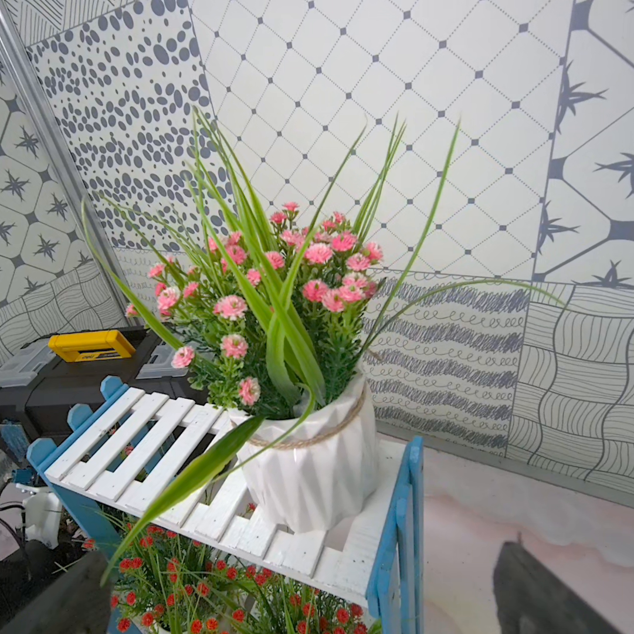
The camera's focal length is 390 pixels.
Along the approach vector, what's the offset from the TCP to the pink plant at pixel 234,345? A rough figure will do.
~0.07m
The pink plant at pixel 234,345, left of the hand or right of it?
Left
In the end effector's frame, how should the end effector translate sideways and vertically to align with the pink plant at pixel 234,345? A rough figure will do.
0.02m to the left, 0.02m up
